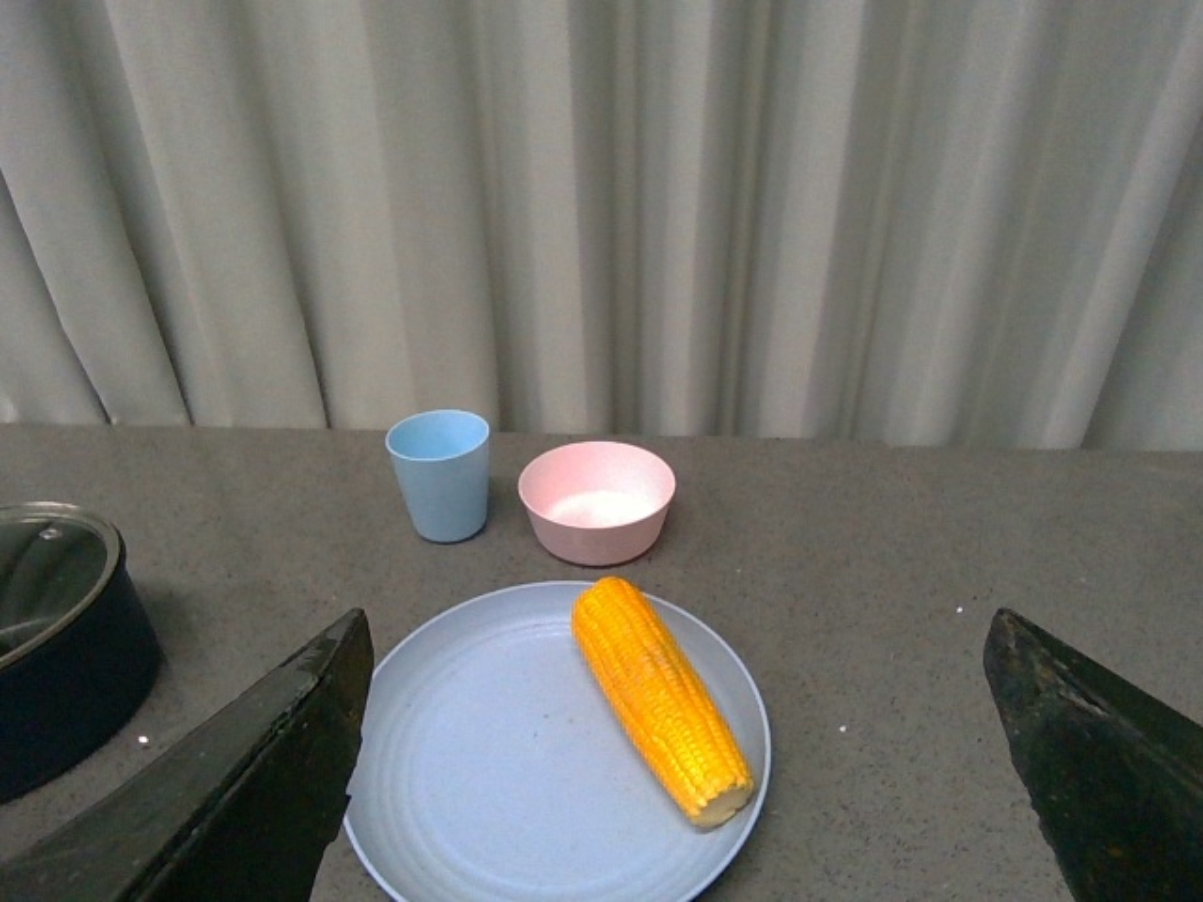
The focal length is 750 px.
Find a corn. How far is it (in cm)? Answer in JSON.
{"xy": [666, 709], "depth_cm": 38.1}
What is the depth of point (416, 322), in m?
0.674
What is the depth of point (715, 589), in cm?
53.2
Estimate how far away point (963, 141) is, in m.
0.593
